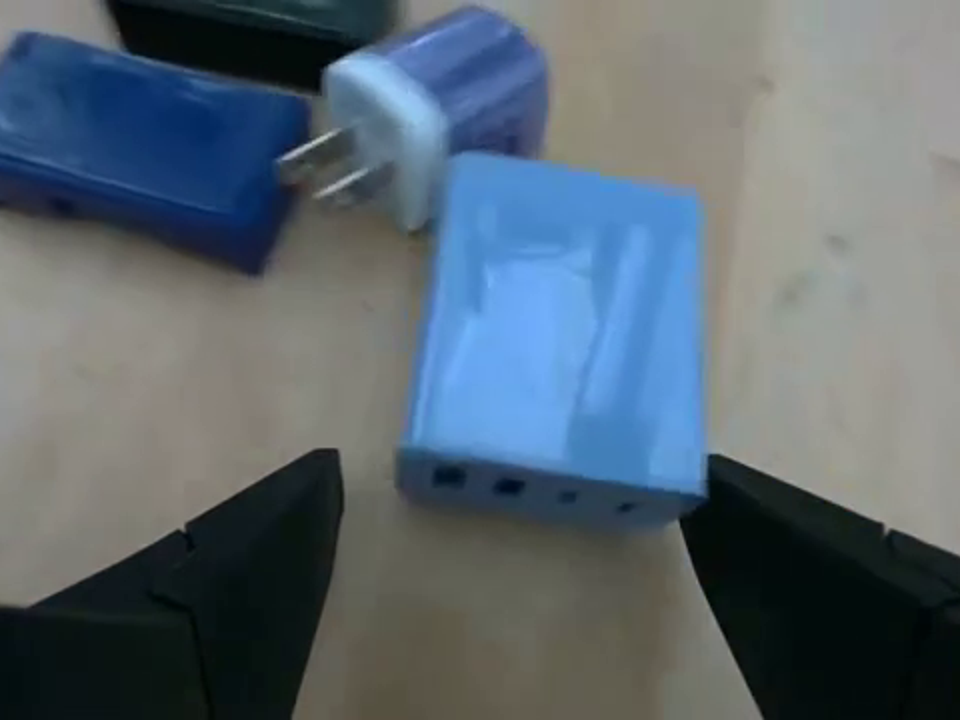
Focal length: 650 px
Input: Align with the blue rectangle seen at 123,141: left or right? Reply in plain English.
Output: With respect to the fingers, the blue rectangle seen at 123,141 is located on the left.
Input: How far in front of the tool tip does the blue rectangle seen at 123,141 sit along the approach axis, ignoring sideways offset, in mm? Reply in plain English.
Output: The fingertips would come level with the blue rectangle seen at 123,141 after a forward move of 29 millimetres.
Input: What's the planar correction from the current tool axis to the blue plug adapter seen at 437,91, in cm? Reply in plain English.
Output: To line the gripper up with the blue plug adapter seen at 437,91 in its own frame, it should move 1.2 centimetres to the left and 6.1 centimetres up.
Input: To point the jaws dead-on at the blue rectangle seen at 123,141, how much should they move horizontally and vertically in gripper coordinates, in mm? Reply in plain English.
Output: The alignment correction needed for the blue rectangle seen at 123,141 in the tool frame is 70 millimetres to the left and 53 millimetres up.
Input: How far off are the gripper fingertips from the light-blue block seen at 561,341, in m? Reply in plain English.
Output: The straight-line distance between the gripper tips and the light-blue block seen at 561,341 is 0.027 metres.
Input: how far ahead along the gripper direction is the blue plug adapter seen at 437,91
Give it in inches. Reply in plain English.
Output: Counting only the direction the gripper points, the blue plug adapter seen at 437,91 is ahead of the jaw tips by 1.0 inches.
